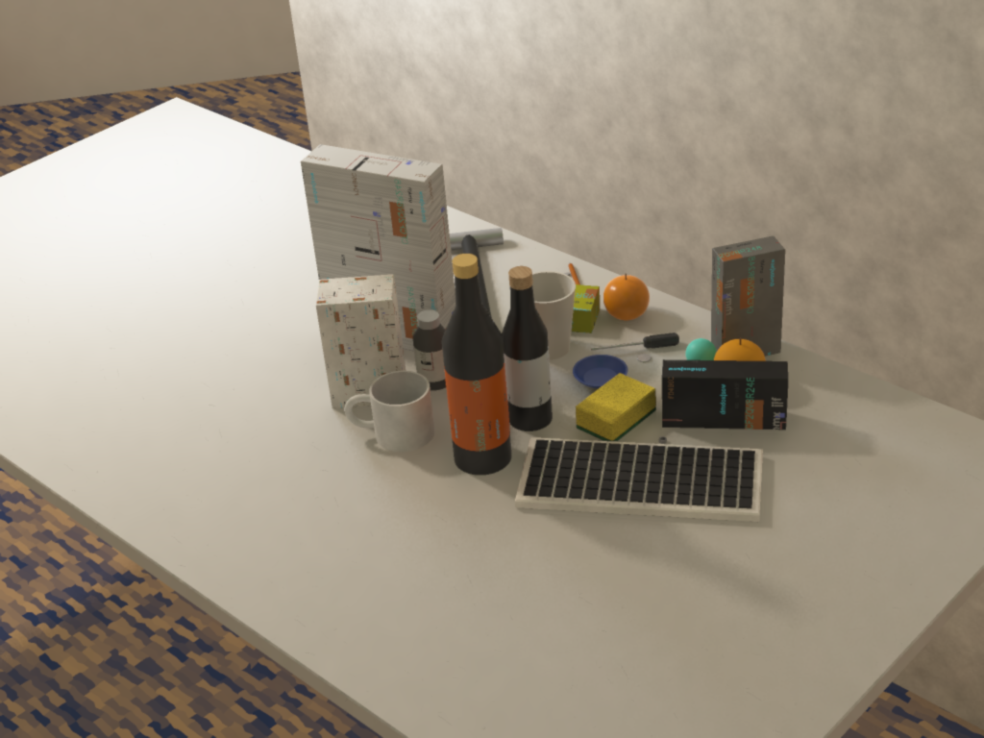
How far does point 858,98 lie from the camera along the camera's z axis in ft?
7.57

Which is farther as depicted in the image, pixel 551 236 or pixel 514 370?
pixel 551 236

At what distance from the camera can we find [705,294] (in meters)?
2.73

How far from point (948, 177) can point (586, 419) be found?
26.85 inches

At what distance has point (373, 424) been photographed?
6.783ft

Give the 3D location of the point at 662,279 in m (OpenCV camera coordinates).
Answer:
(0.307, -0.162, 2.784)

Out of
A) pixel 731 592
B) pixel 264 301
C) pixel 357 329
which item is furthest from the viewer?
pixel 264 301

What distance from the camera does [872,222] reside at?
2.40 m

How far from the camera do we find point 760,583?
5.897ft

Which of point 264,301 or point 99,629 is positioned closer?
point 264,301

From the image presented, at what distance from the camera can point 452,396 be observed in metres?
1.94

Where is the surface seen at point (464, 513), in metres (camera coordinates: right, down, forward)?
(-0.034, 0.181, 1.937)

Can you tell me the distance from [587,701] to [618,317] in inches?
28.76

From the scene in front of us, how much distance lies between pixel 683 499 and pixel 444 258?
506 millimetres

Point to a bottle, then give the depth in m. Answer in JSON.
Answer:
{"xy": [476, 378], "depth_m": 1.909}

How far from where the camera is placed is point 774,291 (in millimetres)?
2110

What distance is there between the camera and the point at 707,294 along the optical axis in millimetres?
2723

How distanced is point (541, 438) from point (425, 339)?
0.22 m
